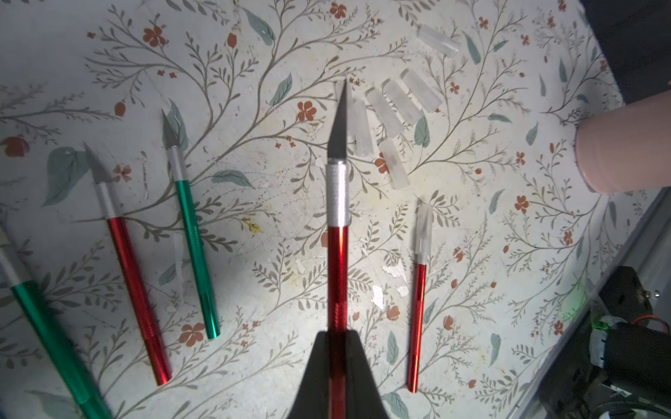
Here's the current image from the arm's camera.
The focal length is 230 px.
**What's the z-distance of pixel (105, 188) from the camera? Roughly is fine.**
Approx. 133 mm

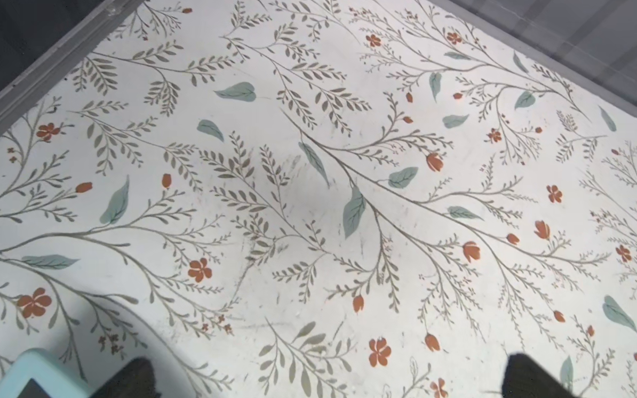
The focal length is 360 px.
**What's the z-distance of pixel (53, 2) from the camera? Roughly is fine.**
Approx. 287 mm

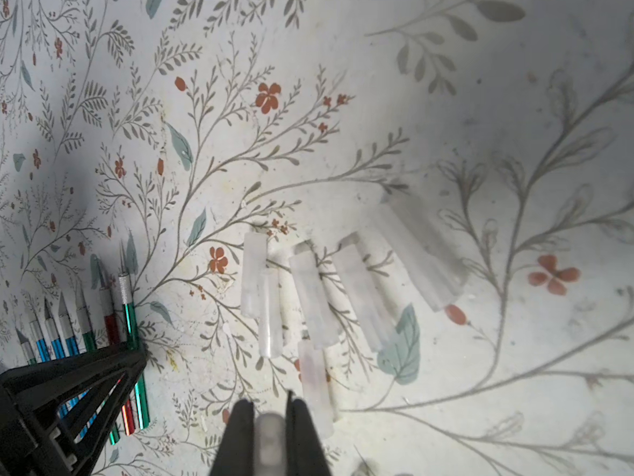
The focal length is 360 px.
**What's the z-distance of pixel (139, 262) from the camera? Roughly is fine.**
Approx. 247 mm

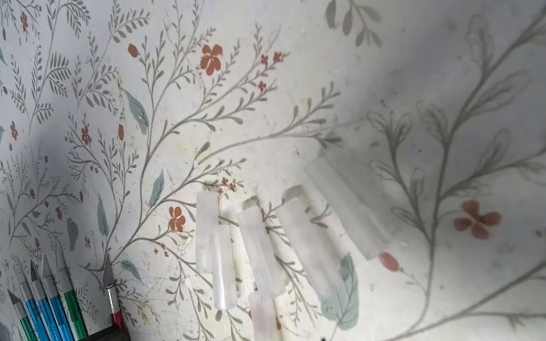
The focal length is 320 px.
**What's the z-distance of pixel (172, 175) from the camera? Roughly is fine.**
Approx. 186 mm

